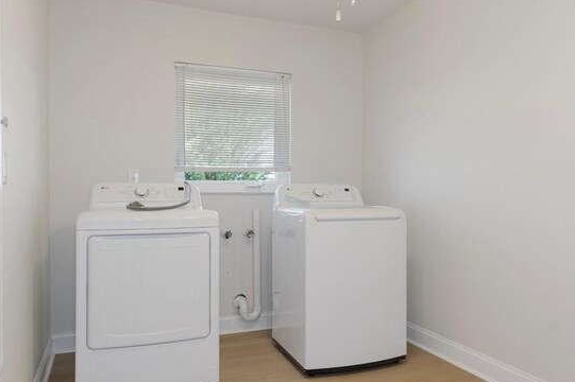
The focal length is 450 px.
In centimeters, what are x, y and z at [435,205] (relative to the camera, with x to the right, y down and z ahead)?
(92, 9, 279)

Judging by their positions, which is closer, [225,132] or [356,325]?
[356,325]

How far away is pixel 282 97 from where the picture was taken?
11.1 feet

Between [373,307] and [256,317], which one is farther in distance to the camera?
[256,317]

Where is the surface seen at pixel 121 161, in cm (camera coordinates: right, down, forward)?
(-108, -19, 294)

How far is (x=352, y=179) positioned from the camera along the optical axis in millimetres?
3548

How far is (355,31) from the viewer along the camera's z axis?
3537 mm

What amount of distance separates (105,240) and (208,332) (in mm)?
651

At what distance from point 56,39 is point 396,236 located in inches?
94.2

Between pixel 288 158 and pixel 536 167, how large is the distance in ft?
5.68

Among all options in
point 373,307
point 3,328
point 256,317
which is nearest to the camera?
point 3,328

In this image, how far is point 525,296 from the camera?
7.16ft

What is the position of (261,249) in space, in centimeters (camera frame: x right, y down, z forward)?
(-19, 43, 330)

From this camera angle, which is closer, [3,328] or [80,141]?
[3,328]

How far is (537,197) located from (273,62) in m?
2.03

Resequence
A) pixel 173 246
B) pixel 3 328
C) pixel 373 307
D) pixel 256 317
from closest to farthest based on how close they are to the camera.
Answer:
pixel 3 328
pixel 173 246
pixel 373 307
pixel 256 317

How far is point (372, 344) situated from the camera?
2492 millimetres

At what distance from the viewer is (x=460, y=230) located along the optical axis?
2589 mm

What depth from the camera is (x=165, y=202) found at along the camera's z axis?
8.44 ft

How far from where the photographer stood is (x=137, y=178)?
9.70 feet

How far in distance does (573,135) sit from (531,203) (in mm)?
366

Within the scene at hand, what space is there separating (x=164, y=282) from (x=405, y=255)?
1348mm

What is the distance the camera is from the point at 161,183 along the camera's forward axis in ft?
9.22
